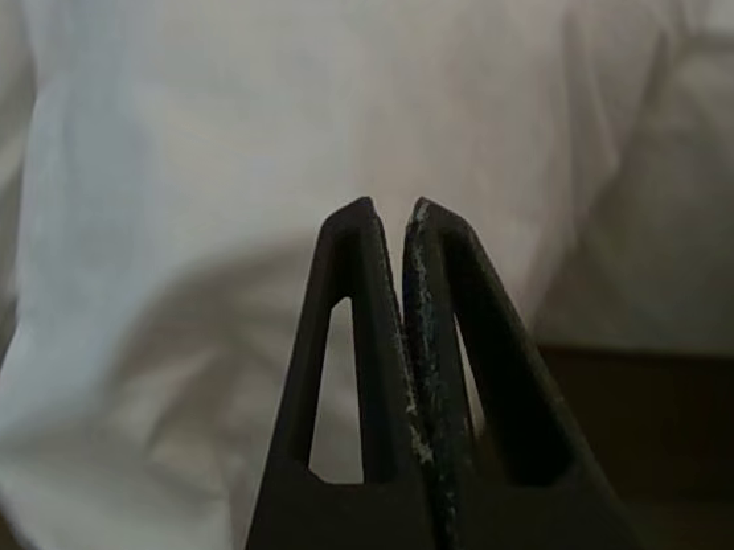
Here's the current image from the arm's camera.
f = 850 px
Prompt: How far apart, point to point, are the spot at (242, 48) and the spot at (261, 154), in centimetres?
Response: 5.0

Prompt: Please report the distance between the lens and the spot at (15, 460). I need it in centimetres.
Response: 33.7

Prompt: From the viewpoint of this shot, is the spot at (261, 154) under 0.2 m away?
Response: nope

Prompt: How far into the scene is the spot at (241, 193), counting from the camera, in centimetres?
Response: 30.8

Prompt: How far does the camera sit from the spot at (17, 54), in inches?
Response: 16.2

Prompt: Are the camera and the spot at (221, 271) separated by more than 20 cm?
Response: yep

